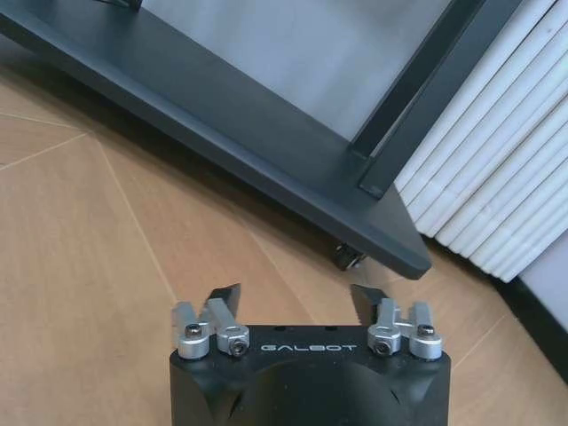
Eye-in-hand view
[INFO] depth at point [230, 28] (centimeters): 74
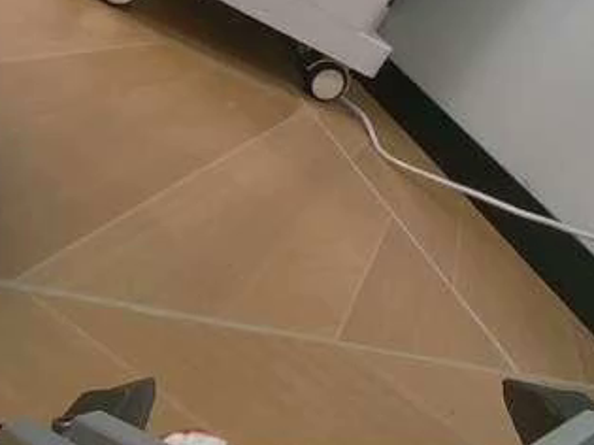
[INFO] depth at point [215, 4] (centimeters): 100
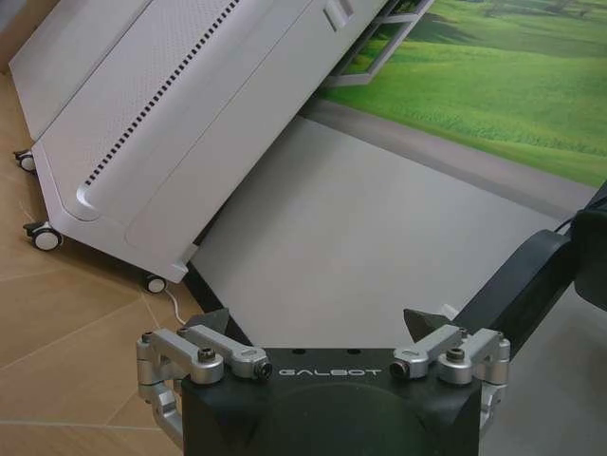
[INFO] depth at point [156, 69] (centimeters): 82
